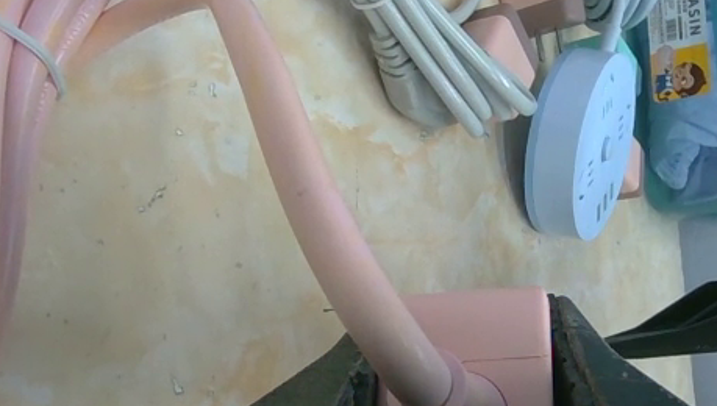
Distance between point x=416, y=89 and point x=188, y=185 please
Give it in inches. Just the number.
4.1
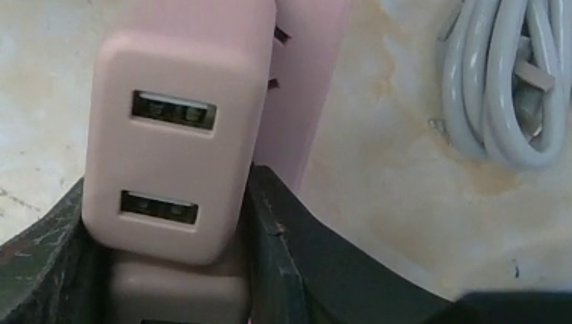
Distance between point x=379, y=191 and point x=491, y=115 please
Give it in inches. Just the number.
2.2
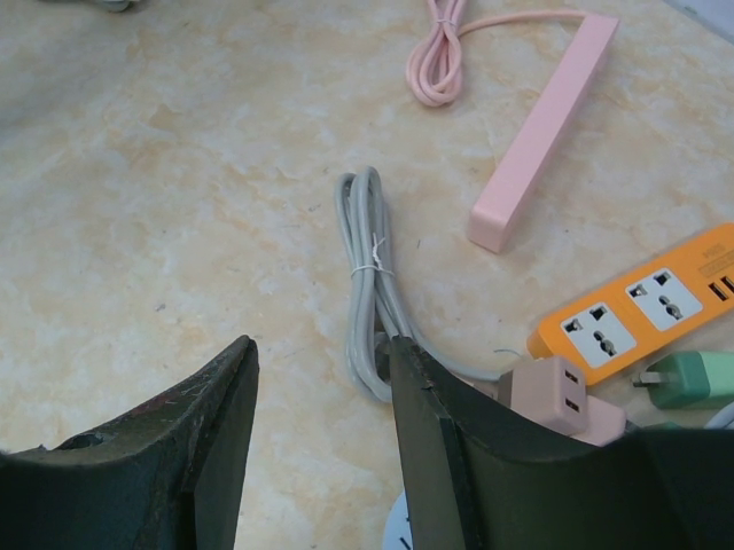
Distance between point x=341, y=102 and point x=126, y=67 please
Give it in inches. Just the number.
9.4
